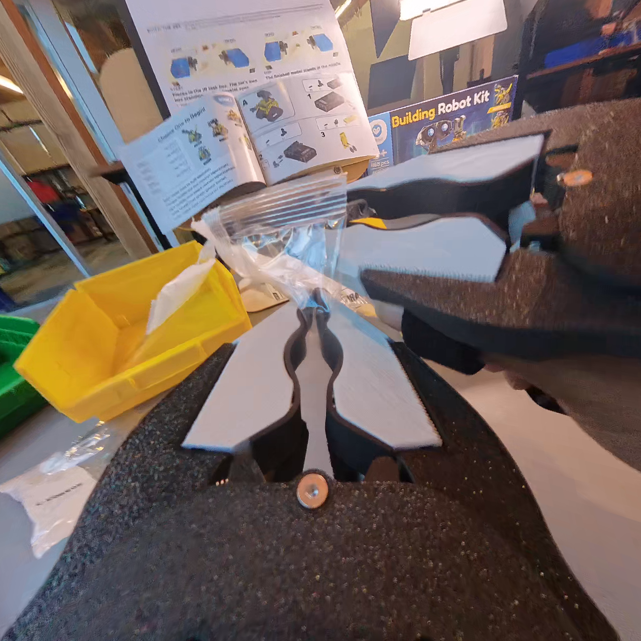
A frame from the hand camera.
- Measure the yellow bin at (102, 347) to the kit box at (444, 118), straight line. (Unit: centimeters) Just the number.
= 77.0
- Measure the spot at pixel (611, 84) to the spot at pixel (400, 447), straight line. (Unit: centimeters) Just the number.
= 391.7
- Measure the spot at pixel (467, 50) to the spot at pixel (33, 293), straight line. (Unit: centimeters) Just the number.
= 532.6
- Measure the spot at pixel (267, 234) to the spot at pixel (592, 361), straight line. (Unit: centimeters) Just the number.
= 11.1
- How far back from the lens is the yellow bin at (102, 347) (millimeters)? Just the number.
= 410
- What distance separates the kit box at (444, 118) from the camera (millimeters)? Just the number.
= 566
